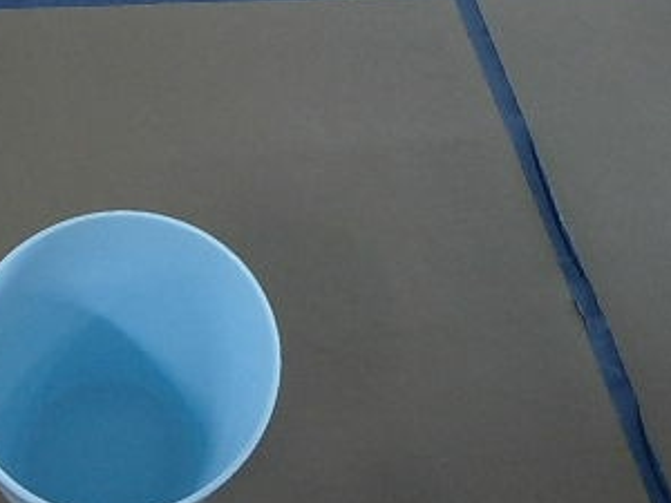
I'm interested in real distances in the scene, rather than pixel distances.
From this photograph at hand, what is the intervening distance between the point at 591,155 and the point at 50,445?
0.237m

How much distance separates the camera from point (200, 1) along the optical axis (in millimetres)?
414

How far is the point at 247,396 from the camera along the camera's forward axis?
0.898ft

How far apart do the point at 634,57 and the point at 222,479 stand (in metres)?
0.300

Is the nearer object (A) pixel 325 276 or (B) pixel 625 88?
(A) pixel 325 276

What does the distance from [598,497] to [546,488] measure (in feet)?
0.058

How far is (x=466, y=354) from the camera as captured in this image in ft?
1.201

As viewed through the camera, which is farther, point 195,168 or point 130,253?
point 195,168

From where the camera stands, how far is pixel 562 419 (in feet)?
1.190

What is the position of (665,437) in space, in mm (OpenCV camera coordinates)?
(113, 63, 369)

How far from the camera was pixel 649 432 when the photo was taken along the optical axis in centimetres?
36.8

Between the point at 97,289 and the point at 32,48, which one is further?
the point at 32,48

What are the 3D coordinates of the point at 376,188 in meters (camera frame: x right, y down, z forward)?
(0.015, -0.024, 0.390)

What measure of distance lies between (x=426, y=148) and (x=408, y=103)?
21 mm

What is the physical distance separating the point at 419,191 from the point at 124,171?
0.362 feet

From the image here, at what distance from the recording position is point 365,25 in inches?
16.82

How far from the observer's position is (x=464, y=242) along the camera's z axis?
15.25 inches

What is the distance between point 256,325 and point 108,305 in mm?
53

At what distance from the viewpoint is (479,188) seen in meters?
0.401

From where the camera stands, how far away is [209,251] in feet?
0.883

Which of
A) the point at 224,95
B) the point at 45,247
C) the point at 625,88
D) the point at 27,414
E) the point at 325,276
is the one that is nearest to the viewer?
the point at 45,247

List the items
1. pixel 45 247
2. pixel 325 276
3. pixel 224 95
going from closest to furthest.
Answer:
pixel 45 247 → pixel 325 276 → pixel 224 95

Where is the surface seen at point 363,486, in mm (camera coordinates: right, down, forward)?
(9, 73, 335)
